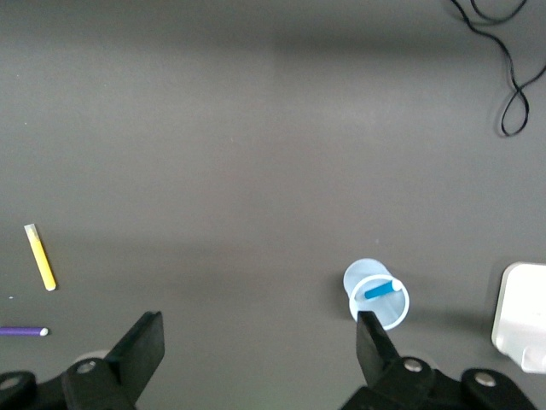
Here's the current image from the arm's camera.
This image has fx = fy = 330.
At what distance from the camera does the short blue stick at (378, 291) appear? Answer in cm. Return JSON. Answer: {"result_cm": 52.6}
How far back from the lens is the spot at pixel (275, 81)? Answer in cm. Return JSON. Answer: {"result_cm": 55.4}
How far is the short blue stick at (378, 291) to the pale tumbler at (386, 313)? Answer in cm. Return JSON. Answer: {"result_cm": 3.9}
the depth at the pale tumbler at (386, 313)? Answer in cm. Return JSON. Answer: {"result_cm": 53.2}
